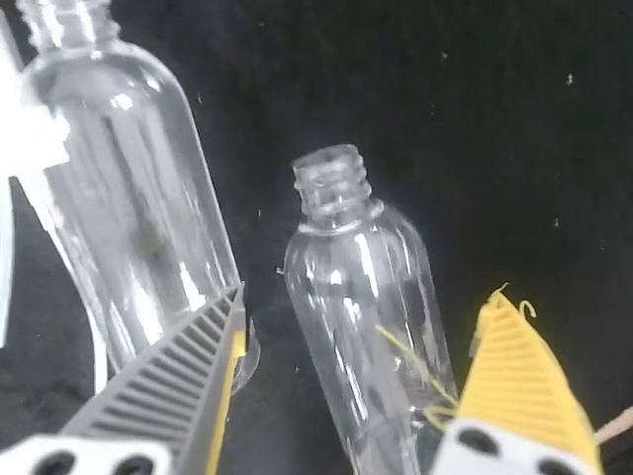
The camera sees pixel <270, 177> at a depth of 15.0 centimetres.
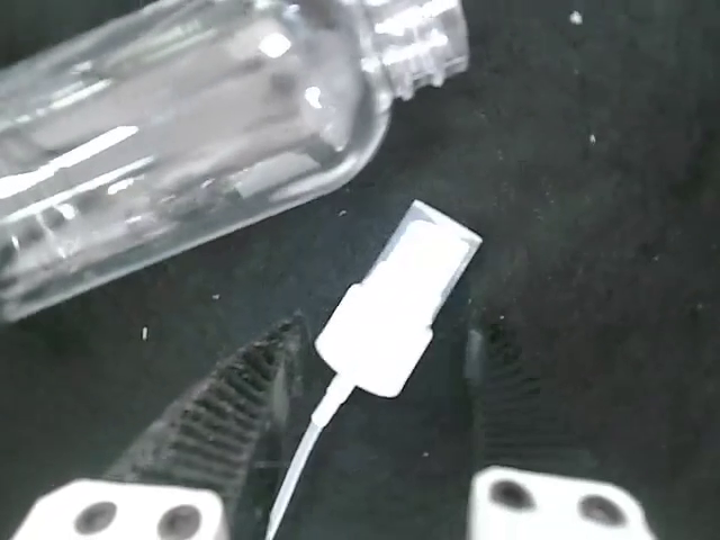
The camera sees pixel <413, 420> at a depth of 14.1 centimetres.
